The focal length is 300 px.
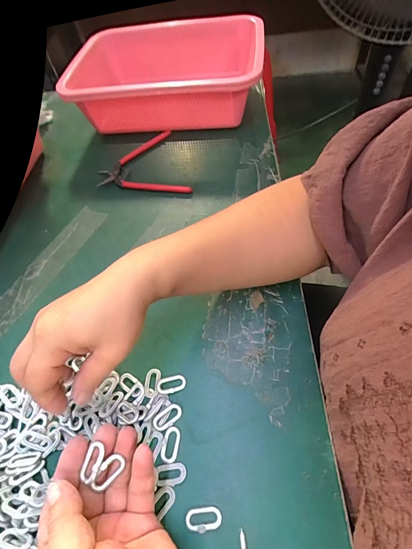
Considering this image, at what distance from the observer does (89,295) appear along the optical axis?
213 mm

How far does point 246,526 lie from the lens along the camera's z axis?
8.59 inches

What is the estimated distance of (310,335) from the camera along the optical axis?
292 mm

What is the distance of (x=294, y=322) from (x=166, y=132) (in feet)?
1.197

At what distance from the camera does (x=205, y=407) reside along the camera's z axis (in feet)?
0.875

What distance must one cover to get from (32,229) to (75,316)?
0.868 feet

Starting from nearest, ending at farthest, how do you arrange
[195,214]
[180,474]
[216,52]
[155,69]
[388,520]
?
[388,520], [180,474], [195,214], [216,52], [155,69]

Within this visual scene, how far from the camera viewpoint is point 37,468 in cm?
25.2

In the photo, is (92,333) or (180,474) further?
(180,474)

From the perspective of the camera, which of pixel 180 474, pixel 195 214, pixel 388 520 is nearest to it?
pixel 388 520

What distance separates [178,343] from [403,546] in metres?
0.208

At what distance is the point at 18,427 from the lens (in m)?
0.272

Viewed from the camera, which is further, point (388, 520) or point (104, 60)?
point (104, 60)

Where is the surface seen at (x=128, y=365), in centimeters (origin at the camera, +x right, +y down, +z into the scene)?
(-7.5, 8.9, 29.4)

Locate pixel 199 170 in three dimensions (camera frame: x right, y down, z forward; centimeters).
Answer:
(-0.9, -14.9, 43.3)

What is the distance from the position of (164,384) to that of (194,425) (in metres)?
0.044

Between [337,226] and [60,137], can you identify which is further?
[60,137]

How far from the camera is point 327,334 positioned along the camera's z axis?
0.253m

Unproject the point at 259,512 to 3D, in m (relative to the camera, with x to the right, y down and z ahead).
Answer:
(0.039, 0.175, 0.222)

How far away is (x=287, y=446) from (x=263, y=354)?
0.077 metres

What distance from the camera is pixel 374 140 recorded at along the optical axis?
0.237m

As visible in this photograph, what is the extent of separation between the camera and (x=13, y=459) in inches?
10.05

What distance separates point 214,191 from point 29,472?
0.358m
